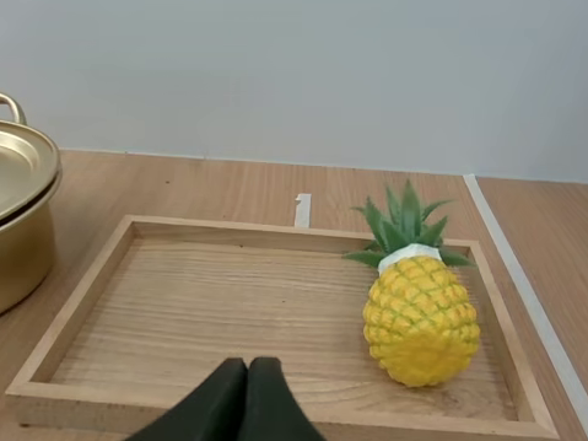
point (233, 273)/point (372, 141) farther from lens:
point (372, 141)
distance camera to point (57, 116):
48.3 centimetres
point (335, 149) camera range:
48.0 centimetres
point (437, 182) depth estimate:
46.9 centimetres
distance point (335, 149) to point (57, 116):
27.9 centimetres
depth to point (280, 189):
44.5 centimetres
